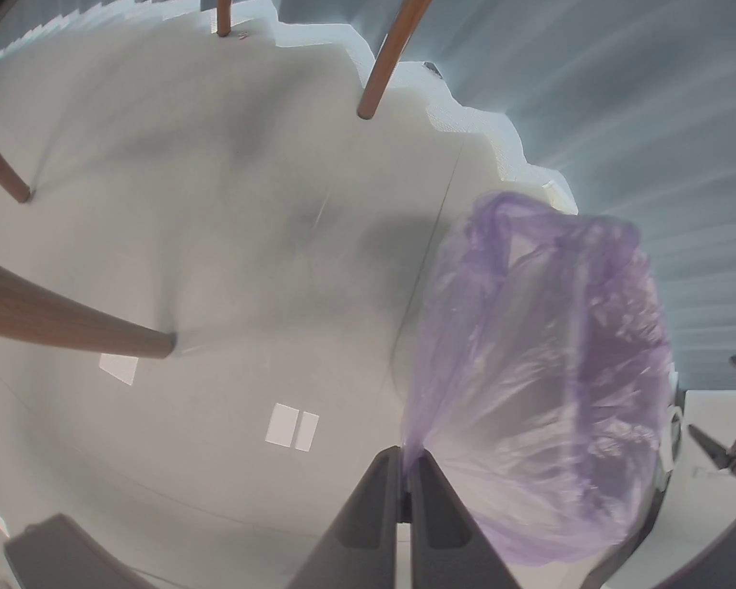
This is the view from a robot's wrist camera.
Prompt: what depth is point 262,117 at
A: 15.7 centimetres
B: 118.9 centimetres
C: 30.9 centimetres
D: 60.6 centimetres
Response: C

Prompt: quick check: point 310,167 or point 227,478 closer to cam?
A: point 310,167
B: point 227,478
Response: B

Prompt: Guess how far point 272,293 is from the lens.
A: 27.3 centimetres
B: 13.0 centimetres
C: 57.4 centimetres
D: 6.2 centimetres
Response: A

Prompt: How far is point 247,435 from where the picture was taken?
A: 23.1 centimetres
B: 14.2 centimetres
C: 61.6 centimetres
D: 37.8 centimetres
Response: A

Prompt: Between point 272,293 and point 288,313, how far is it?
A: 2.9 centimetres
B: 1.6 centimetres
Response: A

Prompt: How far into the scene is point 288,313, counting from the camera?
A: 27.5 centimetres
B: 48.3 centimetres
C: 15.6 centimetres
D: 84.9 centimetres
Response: A

